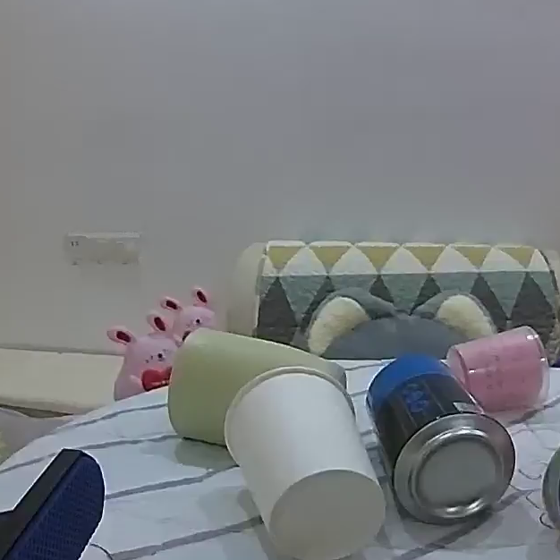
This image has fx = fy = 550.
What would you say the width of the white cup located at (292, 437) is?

Approx. 2 in

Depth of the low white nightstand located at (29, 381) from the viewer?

Approx. 49 in

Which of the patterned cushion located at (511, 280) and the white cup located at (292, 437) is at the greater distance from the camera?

The patterned cushion

